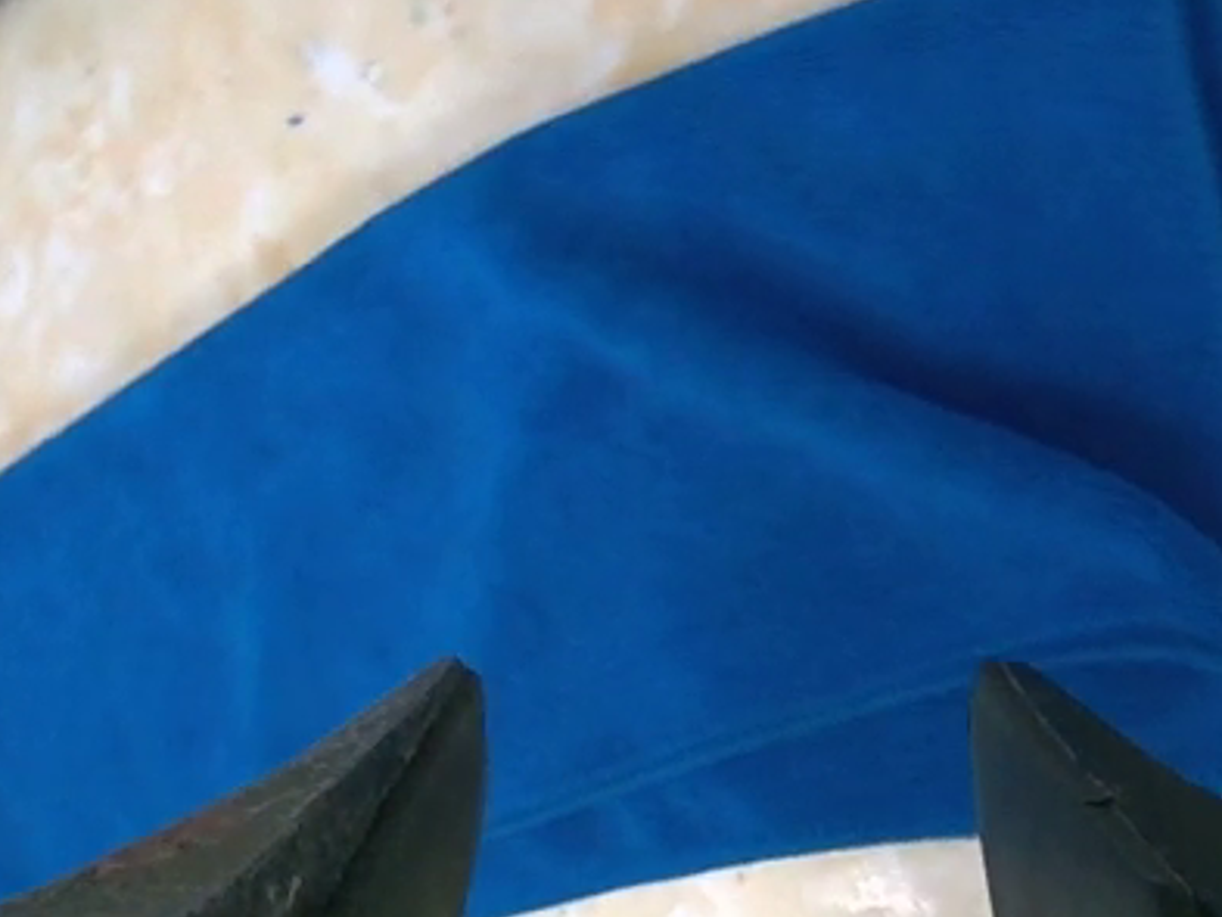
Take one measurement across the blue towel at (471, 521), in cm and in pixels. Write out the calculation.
Actual size ≈ 16.3 cm
Opposite edges: (392, 209), (567, 896)
Apparent size = √((567 - 392)² + (896 - 209)²) = 709 px
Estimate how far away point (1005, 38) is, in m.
0.224
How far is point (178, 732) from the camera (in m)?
0.366
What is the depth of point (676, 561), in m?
0.282
